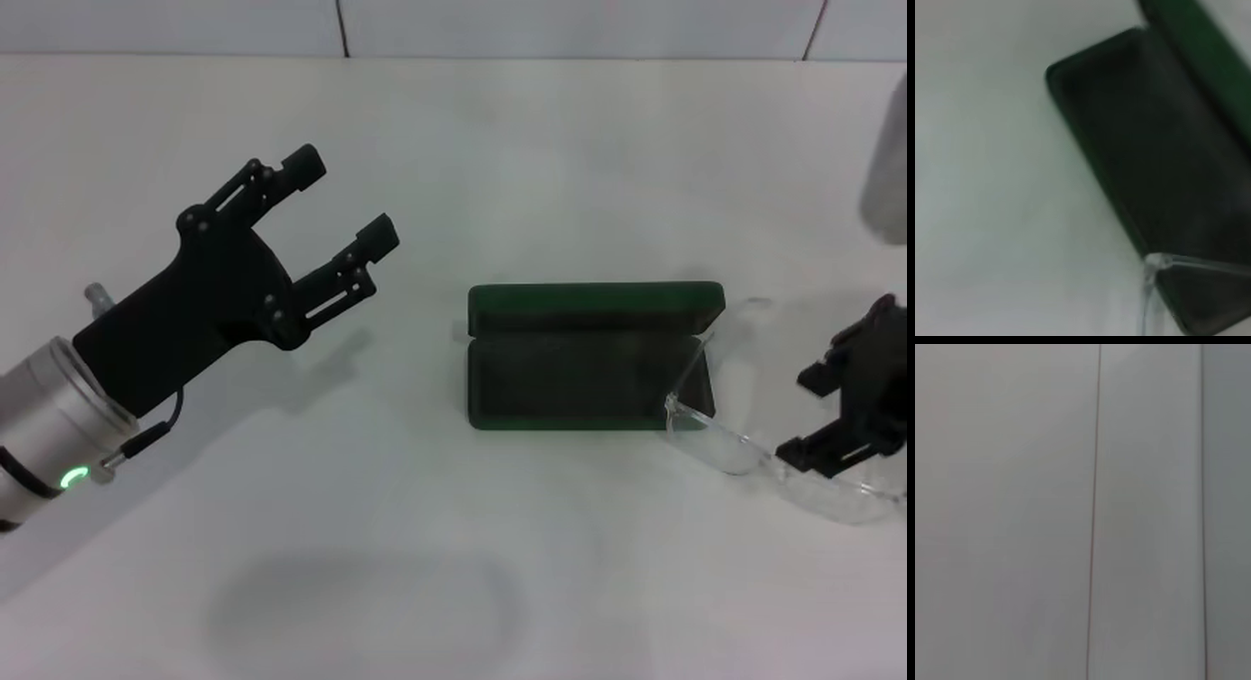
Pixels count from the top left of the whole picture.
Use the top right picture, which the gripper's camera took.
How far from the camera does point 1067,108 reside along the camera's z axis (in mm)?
313

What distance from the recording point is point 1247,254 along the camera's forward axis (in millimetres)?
280

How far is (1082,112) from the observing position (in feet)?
1.022

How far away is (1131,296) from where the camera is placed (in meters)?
0.278

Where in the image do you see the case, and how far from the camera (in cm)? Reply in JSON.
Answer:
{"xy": [1174, 168], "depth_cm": 29.8}

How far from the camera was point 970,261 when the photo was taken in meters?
0.283

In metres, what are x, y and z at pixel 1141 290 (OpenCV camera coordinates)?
(0.030, 0.063, 0.280)

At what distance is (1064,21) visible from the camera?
13.71 inches

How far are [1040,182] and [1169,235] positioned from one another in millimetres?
76

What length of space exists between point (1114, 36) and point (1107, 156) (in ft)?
0.250

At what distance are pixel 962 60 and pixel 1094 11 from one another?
0.292 feet

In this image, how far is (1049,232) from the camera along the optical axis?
0.291 metres

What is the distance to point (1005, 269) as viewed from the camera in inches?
11.10

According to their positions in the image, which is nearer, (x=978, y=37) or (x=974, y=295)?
(x=974, y=295)

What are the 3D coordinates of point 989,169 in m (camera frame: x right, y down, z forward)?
(-0.053, 0.001, 0.305)

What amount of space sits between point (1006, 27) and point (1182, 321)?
0.674 feet
